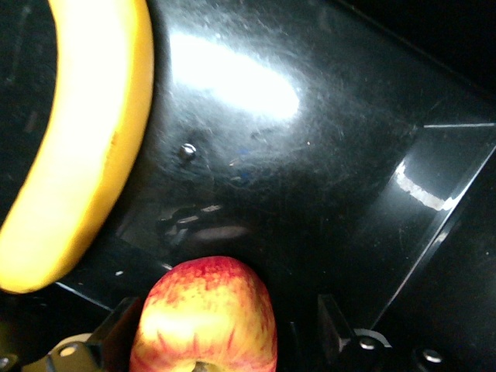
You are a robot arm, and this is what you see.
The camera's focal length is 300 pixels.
From the wrist cam's point of view, where is the banana at [85, 155] relative to the gripper's aim, horizontally and vertically, in centimeters? 6.2 centimeters left, then 8.0 centimeters up
Do you know how far the fingertips are from the red-yellow apple at [205, 318], in centimeters? About 4.4 centimeters
